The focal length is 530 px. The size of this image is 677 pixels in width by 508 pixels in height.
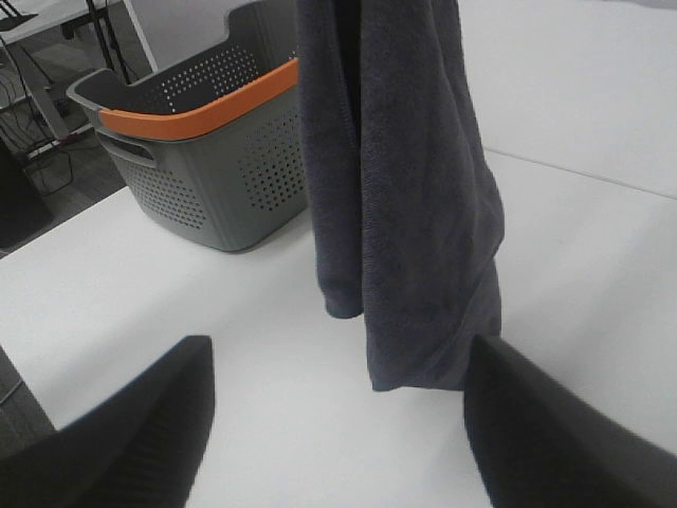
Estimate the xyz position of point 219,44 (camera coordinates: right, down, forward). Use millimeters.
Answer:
(-149, -238, 665)

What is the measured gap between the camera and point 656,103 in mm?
485

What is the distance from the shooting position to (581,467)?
0.235ft

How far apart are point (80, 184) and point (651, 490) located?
7.777ft

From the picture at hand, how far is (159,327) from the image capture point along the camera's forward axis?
1.681 ft

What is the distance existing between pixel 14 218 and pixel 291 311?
1677 millimetres

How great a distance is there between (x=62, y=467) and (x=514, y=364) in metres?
0.076

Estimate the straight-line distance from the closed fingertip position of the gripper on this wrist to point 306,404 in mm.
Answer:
325

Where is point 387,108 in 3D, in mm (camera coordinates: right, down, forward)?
(13, -35, 146)

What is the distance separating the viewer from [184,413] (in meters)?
0.099

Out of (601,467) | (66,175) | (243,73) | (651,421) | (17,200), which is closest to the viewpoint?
(601,467)

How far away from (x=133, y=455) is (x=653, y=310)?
18.53 inches

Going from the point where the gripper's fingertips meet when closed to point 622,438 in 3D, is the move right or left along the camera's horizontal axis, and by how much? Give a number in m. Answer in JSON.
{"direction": "right", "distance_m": 0.041}

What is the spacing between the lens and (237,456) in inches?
15.92

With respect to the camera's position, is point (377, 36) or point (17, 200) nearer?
point (377, 36)

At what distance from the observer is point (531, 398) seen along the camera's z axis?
0.294 feet

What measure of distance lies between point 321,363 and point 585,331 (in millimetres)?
221

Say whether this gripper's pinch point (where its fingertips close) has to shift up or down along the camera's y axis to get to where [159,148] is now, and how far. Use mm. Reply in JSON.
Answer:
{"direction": "up", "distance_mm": 108}

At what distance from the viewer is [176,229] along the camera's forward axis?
590mm

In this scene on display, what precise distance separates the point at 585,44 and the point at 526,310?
24.8 centimetres

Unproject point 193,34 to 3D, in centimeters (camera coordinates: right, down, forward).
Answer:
(-28.4, -39.3, 104.0)

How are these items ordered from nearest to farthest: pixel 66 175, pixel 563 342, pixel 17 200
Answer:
pixel 563 342
pixel 17 200
pixel 66 175

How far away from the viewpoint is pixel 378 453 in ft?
1.286

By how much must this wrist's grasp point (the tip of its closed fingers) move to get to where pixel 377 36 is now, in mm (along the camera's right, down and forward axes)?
(10, -83, 17)

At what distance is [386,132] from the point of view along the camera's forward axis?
15.0 centimetres

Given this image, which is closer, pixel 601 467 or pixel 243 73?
pixel 601 467

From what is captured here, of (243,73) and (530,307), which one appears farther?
(243,73)
